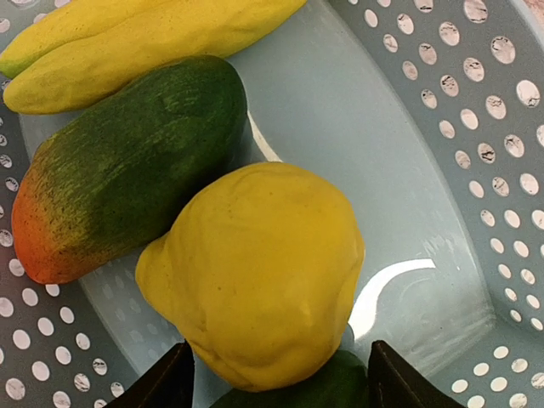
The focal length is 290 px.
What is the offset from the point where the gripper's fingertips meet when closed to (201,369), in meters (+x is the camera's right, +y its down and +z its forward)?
(-0.039, 0.025, 0.030)

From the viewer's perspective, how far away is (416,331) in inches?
5.03

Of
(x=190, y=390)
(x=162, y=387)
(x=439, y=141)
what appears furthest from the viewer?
(x=439, y=141)

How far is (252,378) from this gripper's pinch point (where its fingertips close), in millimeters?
27

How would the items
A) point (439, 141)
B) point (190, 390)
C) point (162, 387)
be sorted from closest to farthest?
point (162, 387)
point (190, 390)
point (439, 141)

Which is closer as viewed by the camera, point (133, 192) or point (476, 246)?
point (133, 192)

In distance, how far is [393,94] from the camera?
0.12m

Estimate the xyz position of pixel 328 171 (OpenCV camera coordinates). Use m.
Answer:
(0.023, -0.017, 0.125)

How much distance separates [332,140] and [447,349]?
0.13m

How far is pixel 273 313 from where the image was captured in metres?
0.07

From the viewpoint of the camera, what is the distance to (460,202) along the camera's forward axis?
0.400ft

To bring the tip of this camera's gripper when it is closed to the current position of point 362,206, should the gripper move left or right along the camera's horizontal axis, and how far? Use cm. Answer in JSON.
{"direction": "right", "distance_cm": 3.7}

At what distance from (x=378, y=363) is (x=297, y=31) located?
0.15m

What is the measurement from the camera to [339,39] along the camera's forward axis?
0.404ft

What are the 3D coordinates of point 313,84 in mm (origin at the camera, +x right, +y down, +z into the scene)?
(17, -58, 124)

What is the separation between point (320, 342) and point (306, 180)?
0.04m

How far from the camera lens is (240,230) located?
0.07 metres

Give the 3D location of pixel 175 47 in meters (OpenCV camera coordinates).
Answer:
(-0.040, -0.064, 0.095)

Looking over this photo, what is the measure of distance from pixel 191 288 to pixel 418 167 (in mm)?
112

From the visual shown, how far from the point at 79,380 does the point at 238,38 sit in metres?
0.16

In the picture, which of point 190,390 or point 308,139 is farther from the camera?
point 308,139

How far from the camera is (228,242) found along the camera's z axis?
70 mm

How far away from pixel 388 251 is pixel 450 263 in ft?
0.12

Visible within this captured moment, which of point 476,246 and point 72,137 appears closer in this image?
point 72,137

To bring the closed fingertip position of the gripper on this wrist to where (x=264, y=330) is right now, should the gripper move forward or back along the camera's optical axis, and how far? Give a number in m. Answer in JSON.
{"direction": "back", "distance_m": 0.028}

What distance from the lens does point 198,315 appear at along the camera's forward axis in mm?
69

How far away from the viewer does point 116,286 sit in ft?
0.41
